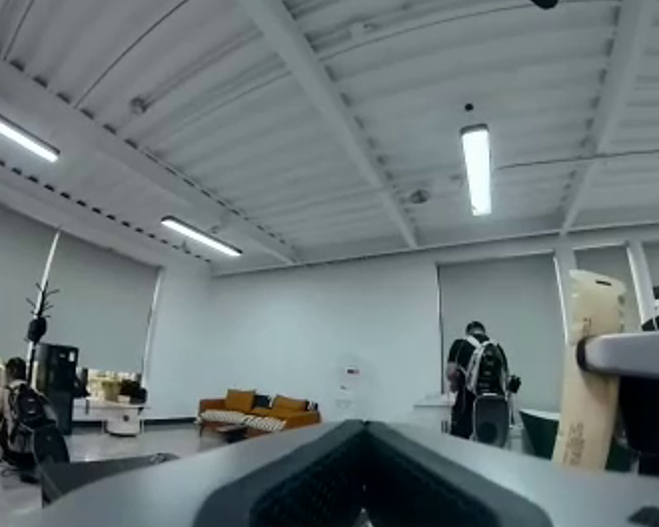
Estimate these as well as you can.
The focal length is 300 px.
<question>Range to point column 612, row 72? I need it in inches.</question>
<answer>52.0 inches</answer>
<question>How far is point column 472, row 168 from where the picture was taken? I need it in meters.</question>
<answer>2.140 meters</answer>
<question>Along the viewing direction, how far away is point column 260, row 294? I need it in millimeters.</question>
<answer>5120 millimeters</answer>
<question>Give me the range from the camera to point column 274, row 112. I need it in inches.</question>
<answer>88.0 inches</answer>
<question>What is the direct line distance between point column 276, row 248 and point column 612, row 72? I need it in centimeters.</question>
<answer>426.3 centimeters</answer>
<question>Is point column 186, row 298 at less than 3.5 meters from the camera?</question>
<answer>No</answer>
